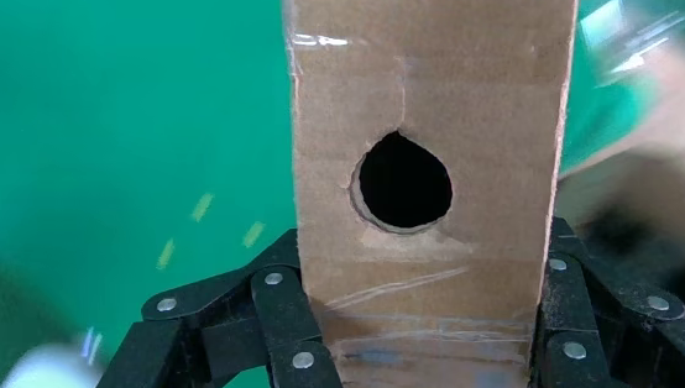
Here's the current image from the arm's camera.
### what depth is the spot at <99, 352> at
Report lengths in inches.
23.6 in

### How far is the spot at <105, 288> from the spot at <287, 176>, in inches?
9.0 in

### Report the point-to-point distance between the spot at <235, 25> and the spot at <147, 27>. Report lengths in inches.
3.7 in

### The spot at <105, 288> is how far from the camera, in inches?
23.3 in

### Range to the spot at <147, 27>, in inches?
22.5 in

### How far does the spot at <613, 187> sit from the spot at <242, 89>, in inches?
14.4 in

### Estimate the distance from the camera to the spot at <613, 187>. Report lengths in inches.
18.2 in

